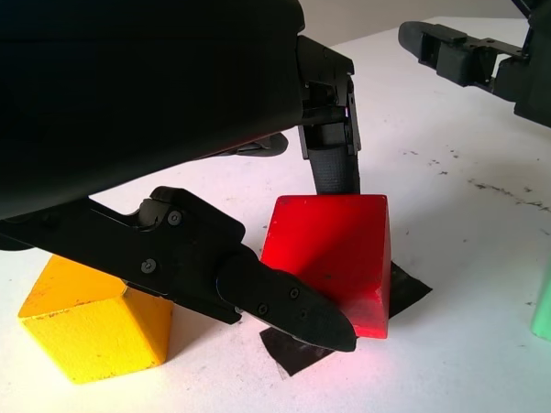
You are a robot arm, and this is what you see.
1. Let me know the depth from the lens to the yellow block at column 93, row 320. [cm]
15.1
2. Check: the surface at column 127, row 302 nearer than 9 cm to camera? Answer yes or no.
no
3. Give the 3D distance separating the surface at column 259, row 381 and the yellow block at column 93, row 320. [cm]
7.6
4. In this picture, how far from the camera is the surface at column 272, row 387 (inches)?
6.1
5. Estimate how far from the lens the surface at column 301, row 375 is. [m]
0.158
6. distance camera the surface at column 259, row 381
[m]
0.159
